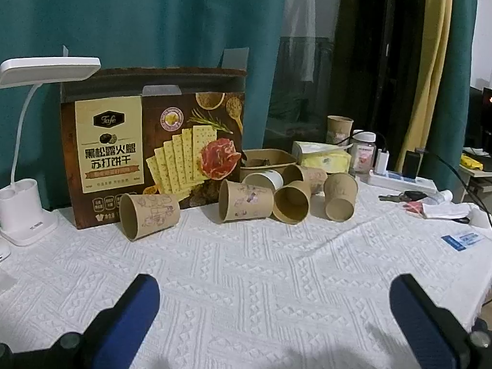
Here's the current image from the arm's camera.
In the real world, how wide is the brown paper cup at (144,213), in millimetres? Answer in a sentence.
For the brown paper cup at (144,213), the width is 62mm.

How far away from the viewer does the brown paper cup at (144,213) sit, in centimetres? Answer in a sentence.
The distance from the camera to the brown paper cup at (144,213) is 42.0cm.

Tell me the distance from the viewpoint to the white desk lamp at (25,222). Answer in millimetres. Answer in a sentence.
The white desk lamp at (25,222) appears at a camera distance of 378mm.

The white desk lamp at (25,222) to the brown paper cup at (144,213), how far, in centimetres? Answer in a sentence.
The white desk lamp at (25,222) and the brown paper cup at (144,213) sit about 23.6cm from each other.

